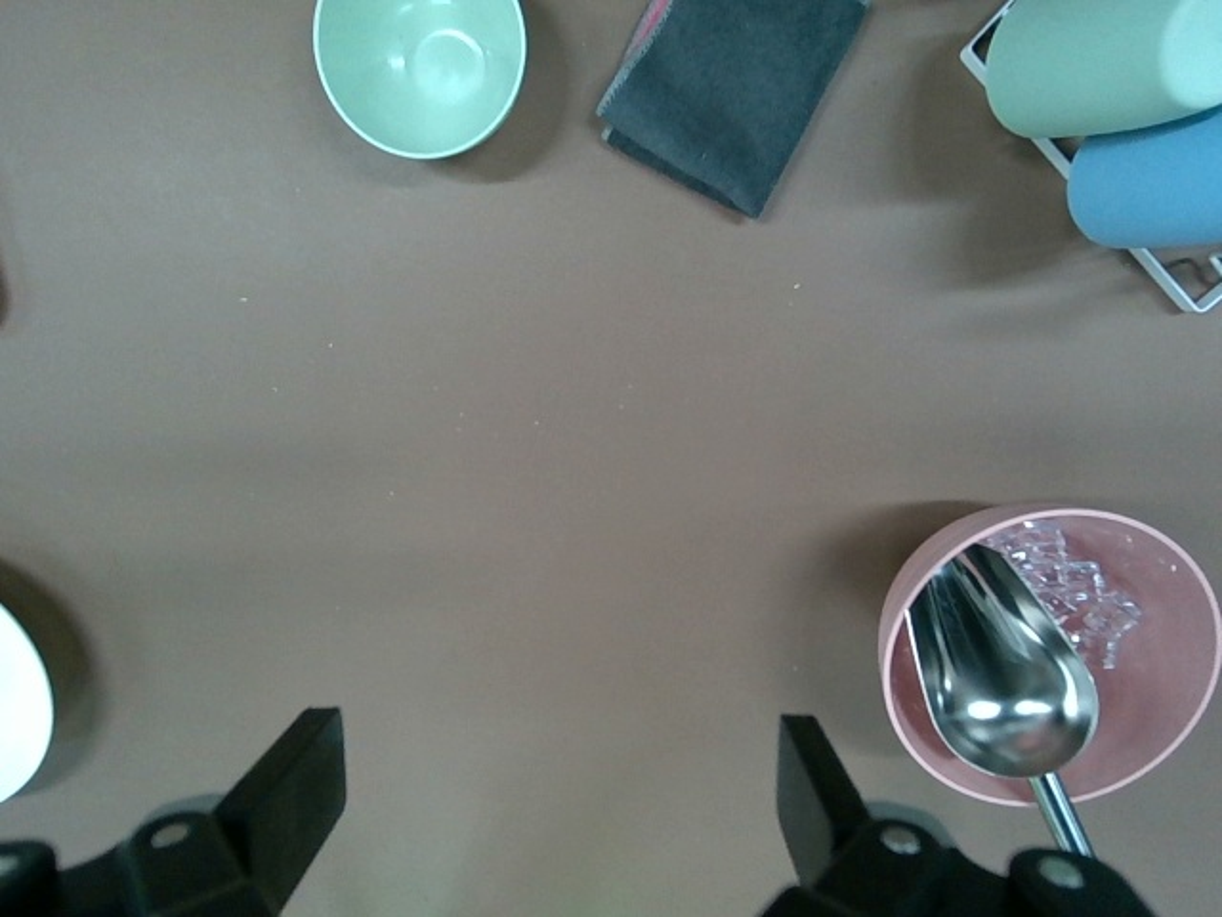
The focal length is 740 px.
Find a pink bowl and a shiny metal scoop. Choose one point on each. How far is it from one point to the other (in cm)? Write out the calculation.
Pink bowl: at (1129, 728), depth ~ 47.6 cm
Shiny metal scoop: at (1005, 677), depth ~ 45.4 cm
Offset in the image plane ~ 10.2 cm
Depth offset = 47.6 - 45.4 = 2.2 cm
Total distance = sqrt(offset in the image plane**2 + depth offset**2) = sqrt(10.2**2 + 2.2**2) = 10.4 cm
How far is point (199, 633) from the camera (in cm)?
56.5
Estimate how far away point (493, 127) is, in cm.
42.1
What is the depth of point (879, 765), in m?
0.56
